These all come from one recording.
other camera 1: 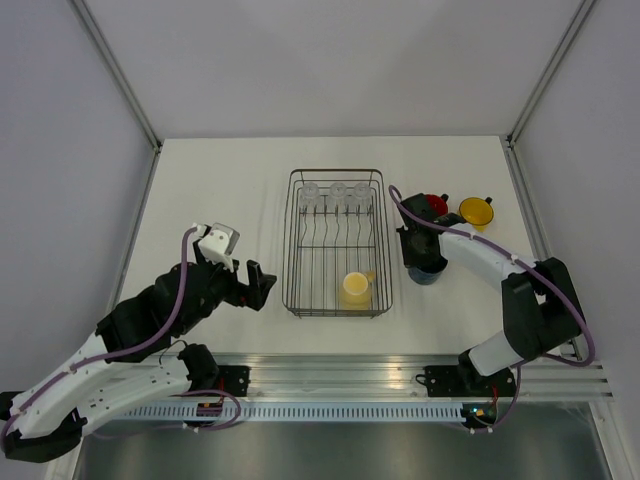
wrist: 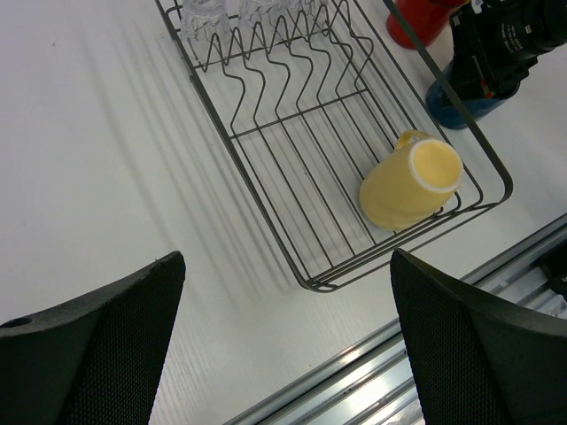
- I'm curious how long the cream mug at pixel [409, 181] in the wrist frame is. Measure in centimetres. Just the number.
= 12
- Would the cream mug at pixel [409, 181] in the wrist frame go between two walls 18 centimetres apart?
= yes
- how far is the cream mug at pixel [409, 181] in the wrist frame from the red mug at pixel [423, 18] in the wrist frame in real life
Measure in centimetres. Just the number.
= 30
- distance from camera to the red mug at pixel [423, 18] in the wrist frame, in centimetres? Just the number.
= 48
